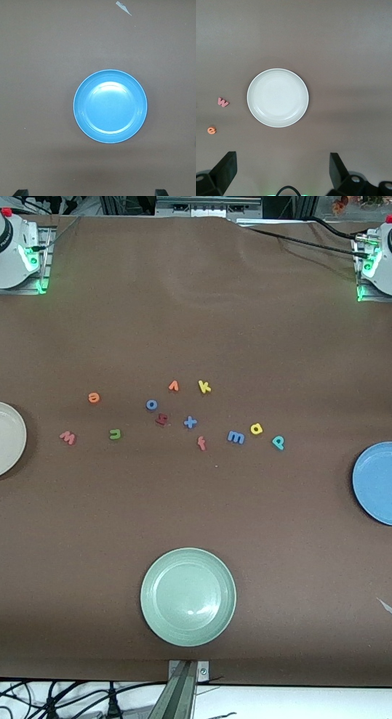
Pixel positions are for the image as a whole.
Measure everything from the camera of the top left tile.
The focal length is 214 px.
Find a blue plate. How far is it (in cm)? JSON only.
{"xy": [109, 106], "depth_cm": 58.5}
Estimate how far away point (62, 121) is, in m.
0.597
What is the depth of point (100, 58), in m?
0.583
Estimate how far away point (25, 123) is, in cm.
59.9
